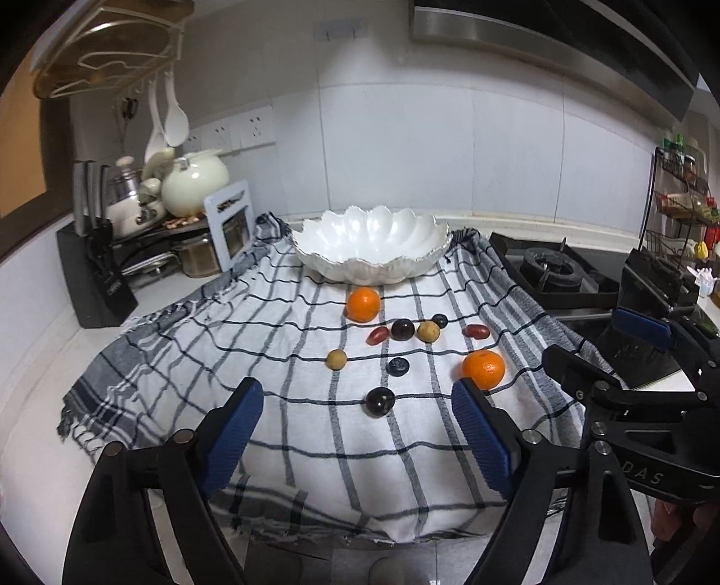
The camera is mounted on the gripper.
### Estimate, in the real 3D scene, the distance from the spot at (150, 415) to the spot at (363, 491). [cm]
Approx. 25.5 cm.

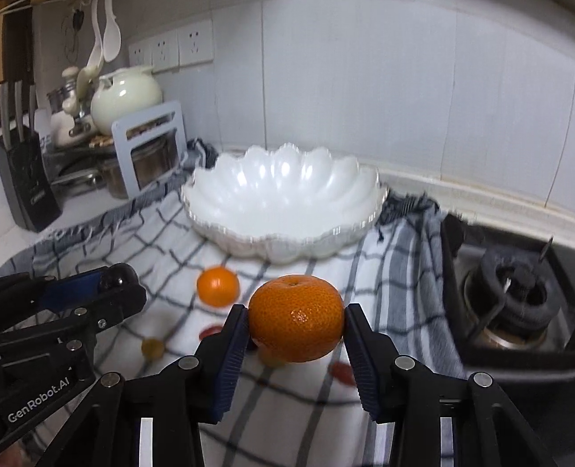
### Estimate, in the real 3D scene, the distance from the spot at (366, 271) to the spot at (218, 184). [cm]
Approx. 26.2 cm.

